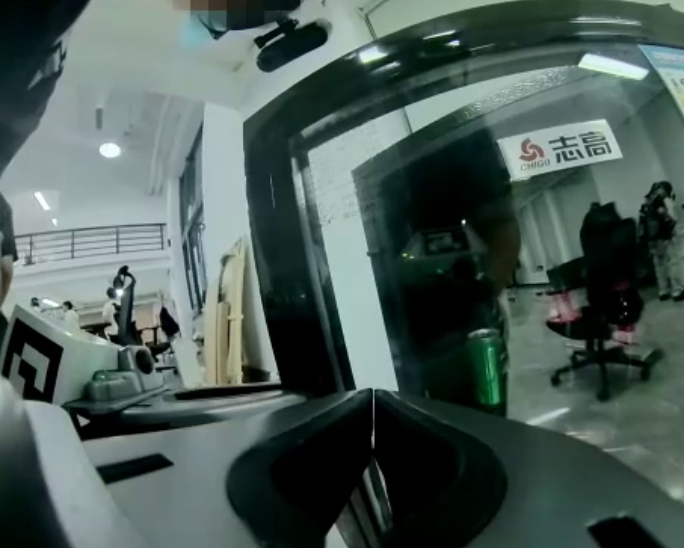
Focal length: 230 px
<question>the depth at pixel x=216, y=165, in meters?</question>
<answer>It's about 2.159 meters away.</answer>
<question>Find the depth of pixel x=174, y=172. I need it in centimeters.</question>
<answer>Somewhere near 500.9 centimeters.</answer>
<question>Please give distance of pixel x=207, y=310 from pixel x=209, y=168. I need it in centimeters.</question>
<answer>Around 158.1 centimeters, point to point.</answer>
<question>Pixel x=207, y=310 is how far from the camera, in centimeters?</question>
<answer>That's 201.9 centimeters.</answer>
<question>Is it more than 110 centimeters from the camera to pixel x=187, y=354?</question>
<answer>Yes.</answer>
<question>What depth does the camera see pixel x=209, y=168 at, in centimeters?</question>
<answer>Looks like 235.3 centimeters.</answer>
